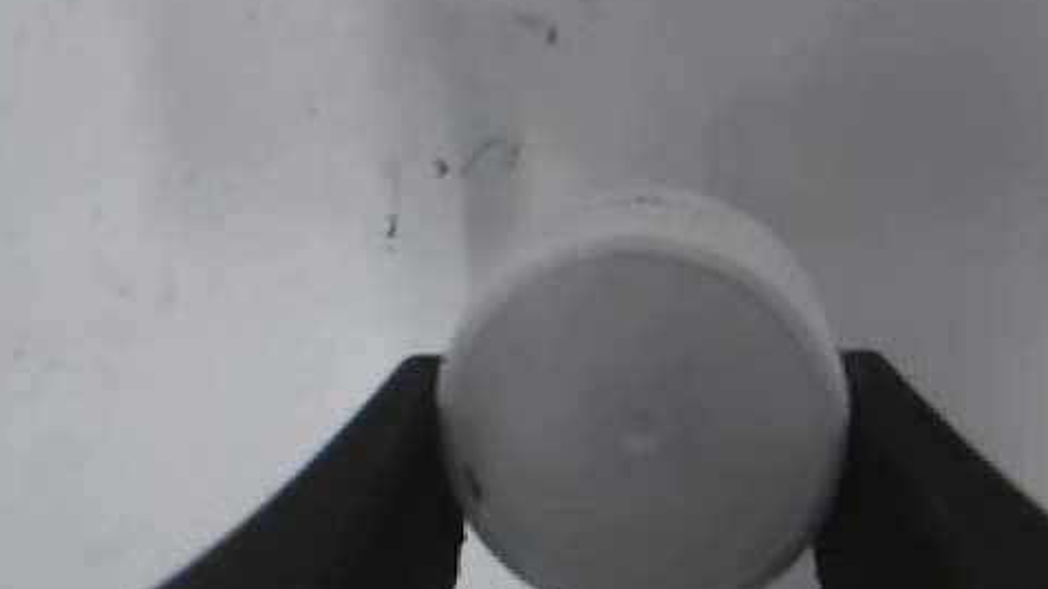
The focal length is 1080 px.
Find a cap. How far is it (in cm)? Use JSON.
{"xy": [643, 407], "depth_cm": 10.3}
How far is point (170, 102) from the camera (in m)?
0.13
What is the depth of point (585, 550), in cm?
10.6
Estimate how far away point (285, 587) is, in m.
0.08
